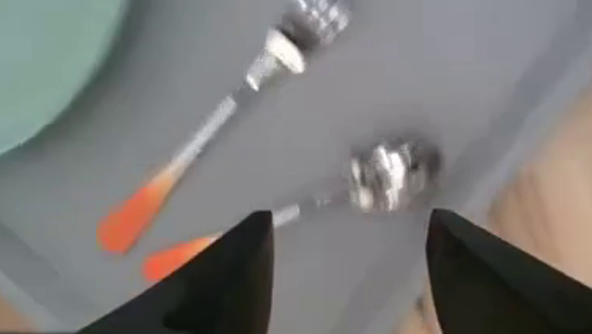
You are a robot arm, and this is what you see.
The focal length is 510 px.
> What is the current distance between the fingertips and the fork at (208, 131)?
Approx. 186 millimetres
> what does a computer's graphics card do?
it handles the work of drawing images and video for the screen.
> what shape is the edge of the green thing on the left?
curved, like part of a circle
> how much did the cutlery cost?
can't tell from a photo
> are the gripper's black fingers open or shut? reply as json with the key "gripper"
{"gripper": "open"}
